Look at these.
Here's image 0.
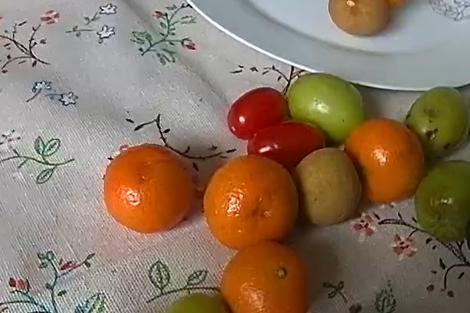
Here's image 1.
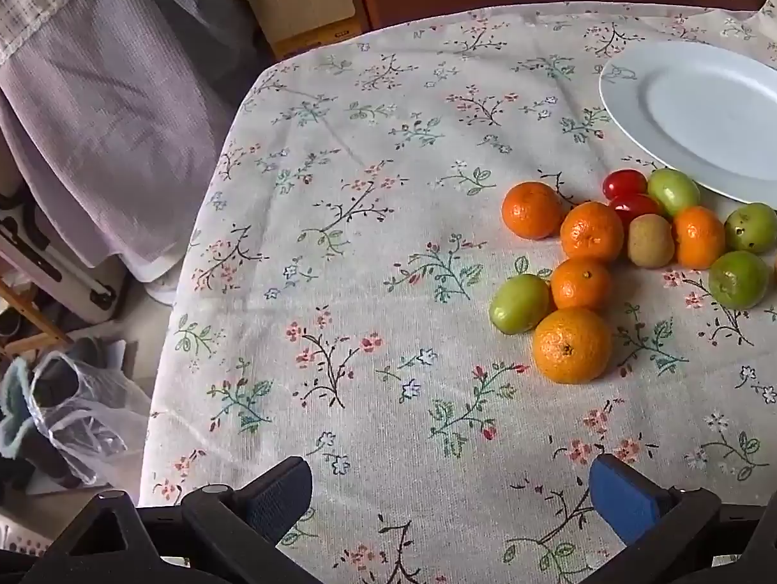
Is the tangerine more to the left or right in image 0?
left

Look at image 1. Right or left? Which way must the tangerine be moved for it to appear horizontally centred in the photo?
left

